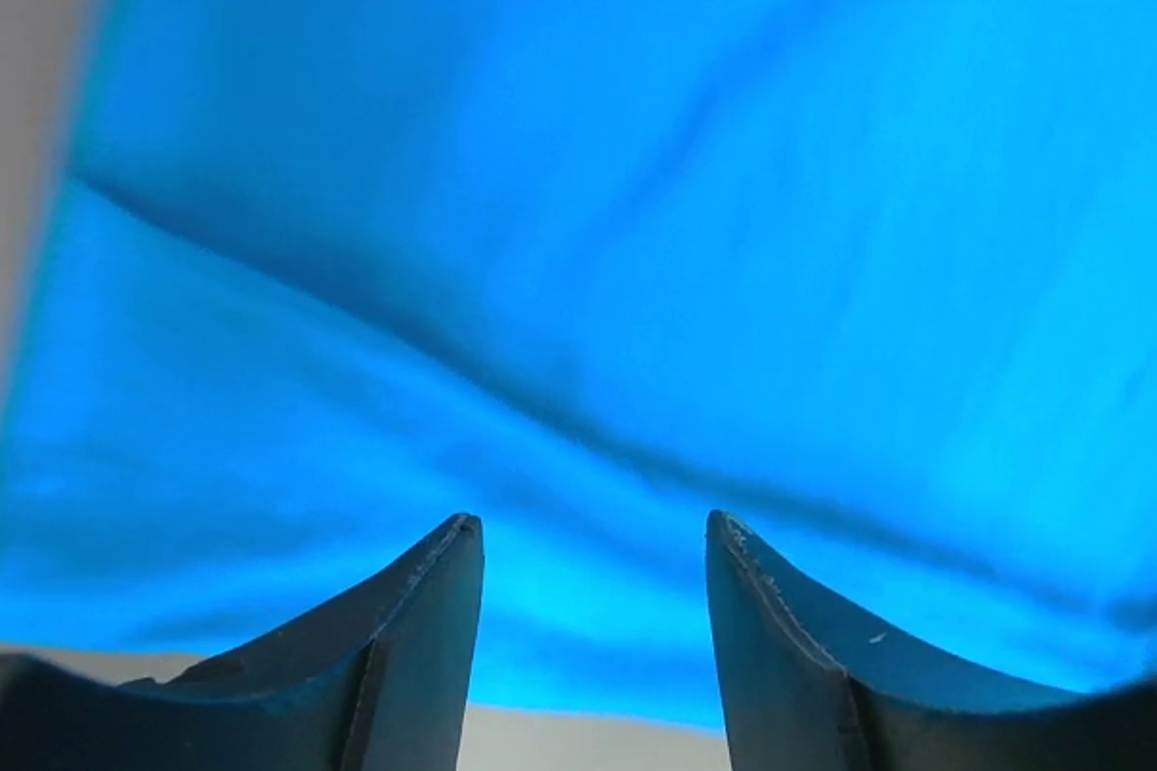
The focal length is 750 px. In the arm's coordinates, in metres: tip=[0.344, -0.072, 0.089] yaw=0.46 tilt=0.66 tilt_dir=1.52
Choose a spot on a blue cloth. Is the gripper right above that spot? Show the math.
Blue cloth: pixel (587, 262)
Going straight down, the gripper lands at: (507, 434)
Gap right in the picture ≈ 0.022 m
Gap up in the picture ≈ 0.047 m
Picture right, in the arm's axes = (cos(yaw), sin(yaw)) = (cos(0.46), sin(0.46)) = (0.896, 0.444)
Picture up, in the arm's axes = (-sin(yaw), cos(yaw)) = (-0.444, 0.896)
Move = gap right · picture right + gap up · picture up = 0.022 · (0.896, 0.444) + 0.047 · (-0.444, 0.896) = (-0.001, 0.052) m
Goal = tip + move = (0.344, -0.072) + (-0.001, 0.052) = (0.343, -0.020) m
Distance to move = √((-0.001)² + 0.052²) = 0.052 m
Lined up (within 0.02 m)? 0.052 ≥ 0.02, so no
